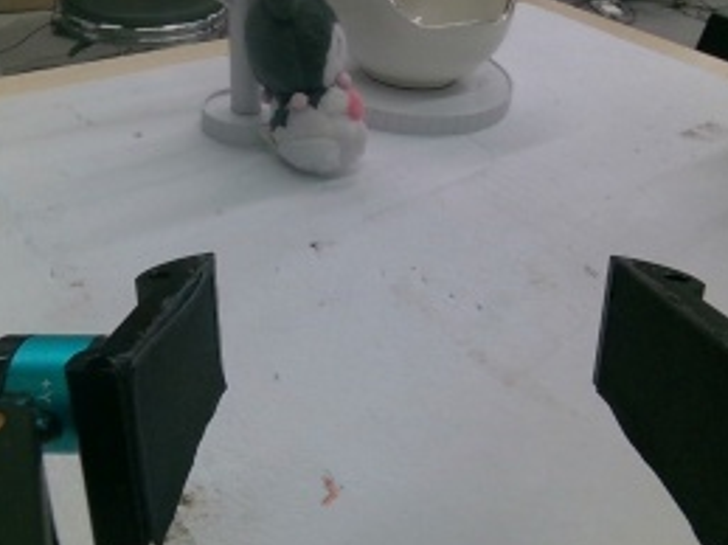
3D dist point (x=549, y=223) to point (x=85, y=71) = 38.4cm
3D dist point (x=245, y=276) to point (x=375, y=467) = 11.5cm
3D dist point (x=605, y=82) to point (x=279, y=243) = 37.3cm
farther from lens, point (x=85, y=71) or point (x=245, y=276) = point (x=85, y=71)
